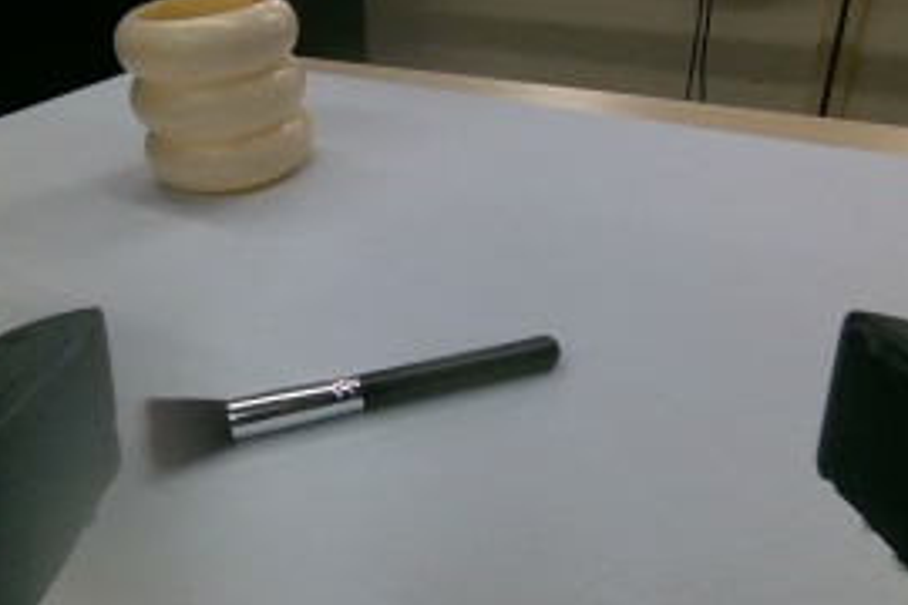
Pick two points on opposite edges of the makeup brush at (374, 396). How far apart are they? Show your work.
Real size ≈ 14.0 cm
Opposite edges: (154, 433), (549, 367)
Apparent size = √((549 − 154)² + (433 − 367)²) = 400 px
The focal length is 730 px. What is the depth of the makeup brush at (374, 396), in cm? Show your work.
Depth = focal length × real size / apparent size = 730 × 14.0 / 400 = 25.6 cm
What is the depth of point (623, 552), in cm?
19.5
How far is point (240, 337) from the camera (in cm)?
29.9
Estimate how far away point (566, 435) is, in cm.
23.5
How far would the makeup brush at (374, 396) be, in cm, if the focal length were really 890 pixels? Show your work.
Depth = focal length × real size / apparent size = 890 × 14.0 / 400 = 31.1 cm
